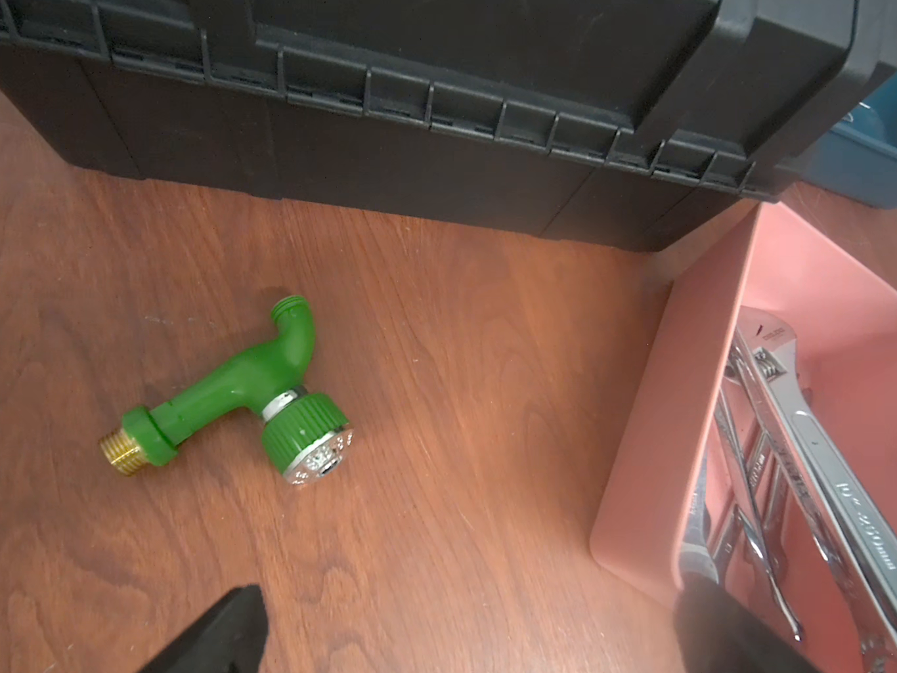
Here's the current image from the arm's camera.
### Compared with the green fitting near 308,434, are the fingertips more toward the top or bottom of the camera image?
The fingertips are nearer the bottom of the camera image than the green fitting near 308,434.

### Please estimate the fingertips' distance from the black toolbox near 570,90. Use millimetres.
Around 192 millimetres, I'd say.

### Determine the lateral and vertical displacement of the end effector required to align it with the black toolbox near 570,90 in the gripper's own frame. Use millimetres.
You'd move 42 millimetres to the right and 92 millimetres up.

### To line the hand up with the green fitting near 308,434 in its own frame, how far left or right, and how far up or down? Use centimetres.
The alignment correction needed for the green fitting near 308,434 in the gripper frame is 7.7 centimetres to the left and 3.9 centimetres down.

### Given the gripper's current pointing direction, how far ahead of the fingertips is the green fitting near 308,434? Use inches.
Roughly 3.9 inches ahead of the tips.

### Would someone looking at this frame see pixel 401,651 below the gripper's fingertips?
Yes.

